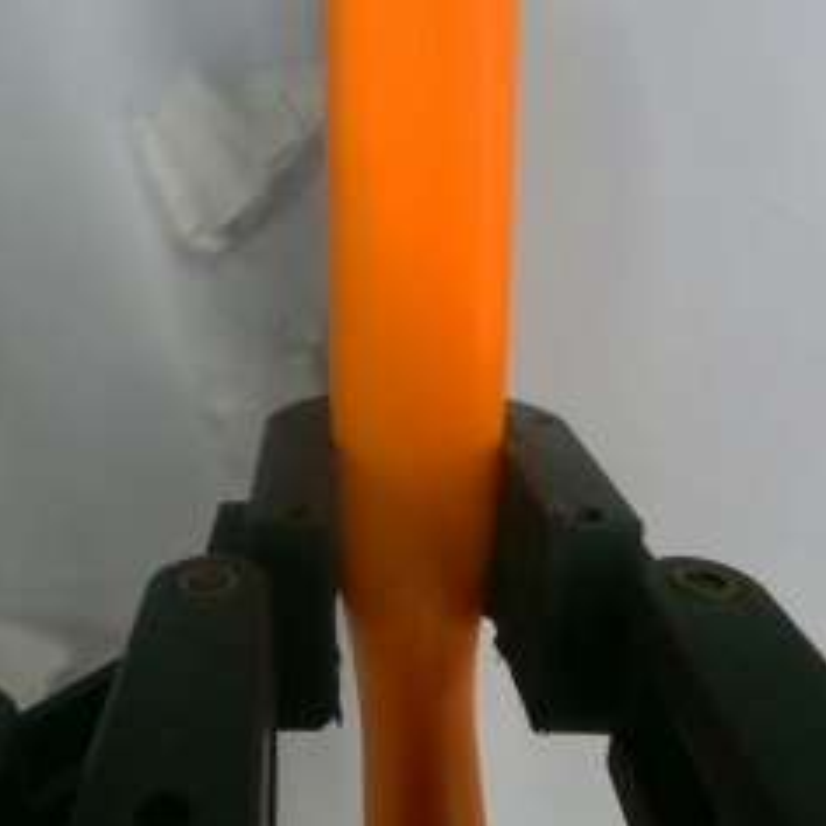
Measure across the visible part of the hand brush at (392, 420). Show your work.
Actual span ≈ 2.1 cm
Endpoints: (330, 420), (505, 420)
Span in pixels = 505 − 330 = 175 px
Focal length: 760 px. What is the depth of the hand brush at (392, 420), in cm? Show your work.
Depth = focal length × actual span / span in pixels = 760 × 2.1 / 175 = 9.1 cm
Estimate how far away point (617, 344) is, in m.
0.163
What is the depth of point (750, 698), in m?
0.056
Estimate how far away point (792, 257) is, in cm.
16.9
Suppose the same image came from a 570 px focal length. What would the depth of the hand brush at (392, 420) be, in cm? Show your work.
Depth = focal length × actual span / span in pixels = 570 × 2.1 / 175 = 6.8 cm
